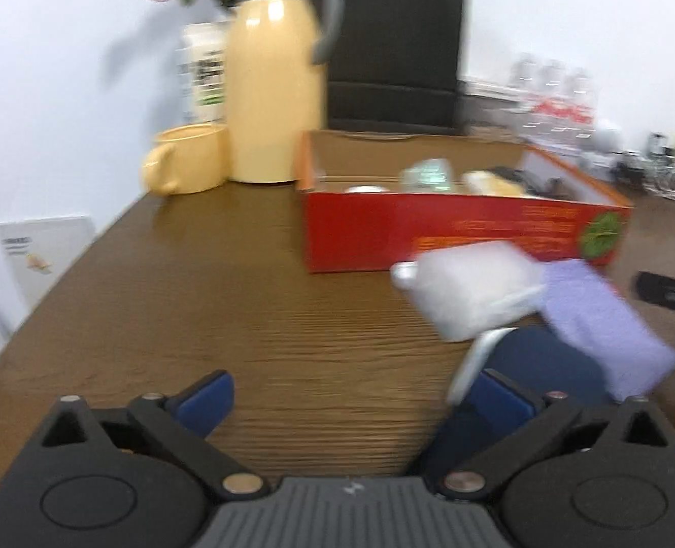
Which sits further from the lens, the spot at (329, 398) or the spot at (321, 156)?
spot at (321, 156)
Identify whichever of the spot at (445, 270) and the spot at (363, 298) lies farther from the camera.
spot at (363, 298)
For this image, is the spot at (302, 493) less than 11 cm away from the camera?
yes
